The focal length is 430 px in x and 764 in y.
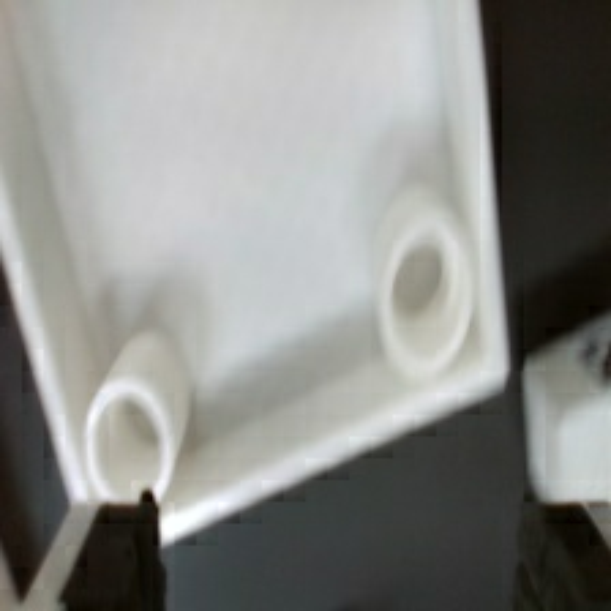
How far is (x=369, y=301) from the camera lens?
0.184 metres

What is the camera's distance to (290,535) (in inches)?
8.05

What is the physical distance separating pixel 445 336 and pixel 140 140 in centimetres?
13.0

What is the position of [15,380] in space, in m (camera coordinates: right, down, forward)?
(-0.128, 0.020, 0.187)

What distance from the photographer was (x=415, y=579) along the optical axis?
8.30 inches

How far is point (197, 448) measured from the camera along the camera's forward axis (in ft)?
0.637

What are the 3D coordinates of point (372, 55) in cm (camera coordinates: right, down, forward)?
(2.4, -5.3, 16.7)

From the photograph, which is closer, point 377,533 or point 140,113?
point 140,113

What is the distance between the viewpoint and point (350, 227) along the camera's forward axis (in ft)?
0.585

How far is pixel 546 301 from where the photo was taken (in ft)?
0.615

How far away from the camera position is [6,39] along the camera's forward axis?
161 mm

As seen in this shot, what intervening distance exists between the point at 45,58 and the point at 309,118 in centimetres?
10.1

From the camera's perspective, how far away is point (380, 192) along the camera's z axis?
6.94 inches

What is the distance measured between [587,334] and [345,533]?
0.389 feet

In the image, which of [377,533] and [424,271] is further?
[377,533]

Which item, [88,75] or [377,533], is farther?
[377,533]

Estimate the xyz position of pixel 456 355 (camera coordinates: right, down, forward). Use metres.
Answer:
(0.062, 0.013, 0.182)

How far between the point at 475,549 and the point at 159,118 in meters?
0.181

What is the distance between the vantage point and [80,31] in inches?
6.41

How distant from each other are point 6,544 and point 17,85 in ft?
0.392

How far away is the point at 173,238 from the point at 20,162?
0.056 m
